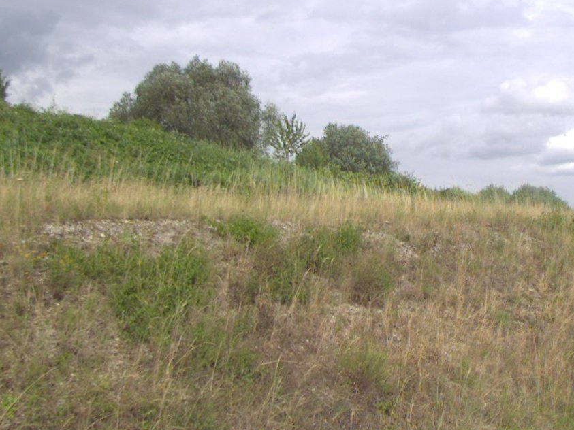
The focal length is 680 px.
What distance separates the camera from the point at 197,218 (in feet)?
28.6

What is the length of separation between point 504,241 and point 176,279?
286 inches

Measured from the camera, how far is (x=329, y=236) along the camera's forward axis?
29.8ft

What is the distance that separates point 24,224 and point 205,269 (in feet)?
6.15

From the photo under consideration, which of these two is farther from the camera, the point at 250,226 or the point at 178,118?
the point at 178,118

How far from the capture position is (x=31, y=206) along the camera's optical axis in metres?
7.82

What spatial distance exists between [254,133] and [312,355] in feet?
210

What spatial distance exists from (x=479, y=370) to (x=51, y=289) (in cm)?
481

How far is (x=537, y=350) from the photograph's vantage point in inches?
344

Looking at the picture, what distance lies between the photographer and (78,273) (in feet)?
21.5

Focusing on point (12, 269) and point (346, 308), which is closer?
point (12, 269)

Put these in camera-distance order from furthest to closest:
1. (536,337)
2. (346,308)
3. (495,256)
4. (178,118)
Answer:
(178,118) → (495,256) → (536,337) → (346,308)

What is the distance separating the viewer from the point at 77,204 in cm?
824

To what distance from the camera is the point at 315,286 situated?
7.70 metres

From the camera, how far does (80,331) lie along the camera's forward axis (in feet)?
19.1

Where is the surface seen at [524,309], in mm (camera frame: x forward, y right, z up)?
(9754, 3546, -1352)

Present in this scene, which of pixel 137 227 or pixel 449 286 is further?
pixel 449 286

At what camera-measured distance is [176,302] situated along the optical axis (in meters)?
6.52

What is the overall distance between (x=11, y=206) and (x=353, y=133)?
2736 inches

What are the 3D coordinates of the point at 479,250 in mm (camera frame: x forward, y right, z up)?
(11058, 3215, -566)

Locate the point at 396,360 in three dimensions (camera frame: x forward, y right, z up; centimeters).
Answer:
(664, 110, -140)

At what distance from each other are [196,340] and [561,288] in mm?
7496

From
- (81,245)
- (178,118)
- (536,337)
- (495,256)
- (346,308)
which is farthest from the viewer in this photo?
(178,118)
